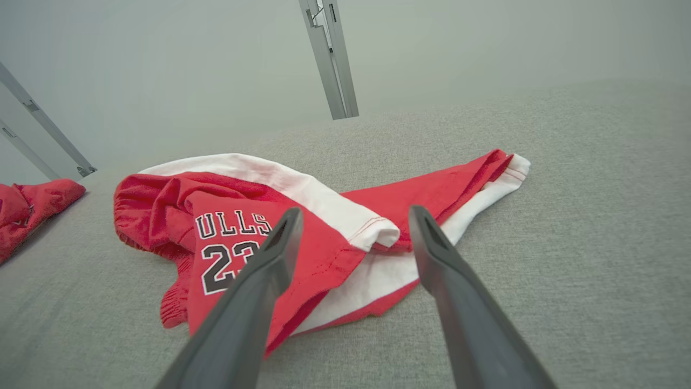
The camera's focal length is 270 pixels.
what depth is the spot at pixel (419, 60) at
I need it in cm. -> 60.9
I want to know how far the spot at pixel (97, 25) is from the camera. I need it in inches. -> 25.6
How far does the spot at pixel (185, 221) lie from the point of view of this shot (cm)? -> 20.8
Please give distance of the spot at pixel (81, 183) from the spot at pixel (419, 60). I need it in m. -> 0.733
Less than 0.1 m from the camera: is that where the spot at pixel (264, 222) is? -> Nope.
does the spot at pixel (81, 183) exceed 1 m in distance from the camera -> Nope.
